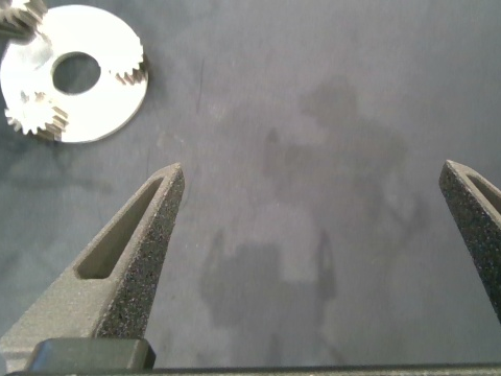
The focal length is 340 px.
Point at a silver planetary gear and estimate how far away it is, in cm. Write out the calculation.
Pixel: (37, 118)
Edges: (24, 134), (53, 101)
Span in pixels = √((53 - 24)² + (134 - 101)²) = 44 px
Physical span ≈ 3.8 cm
Distance = focal length × physical span / span in pixels = 340 × 3.8 / 44 = 29.4 cm
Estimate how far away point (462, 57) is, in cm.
38.6
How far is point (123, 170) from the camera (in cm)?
33.4
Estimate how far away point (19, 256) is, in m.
0.314
